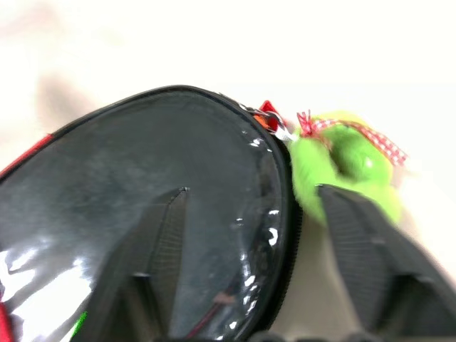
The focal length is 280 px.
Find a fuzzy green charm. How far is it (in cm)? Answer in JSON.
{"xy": [355, 167], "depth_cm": 13.1}
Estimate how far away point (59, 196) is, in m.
0.176
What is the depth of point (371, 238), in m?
0.071
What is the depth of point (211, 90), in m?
0.207
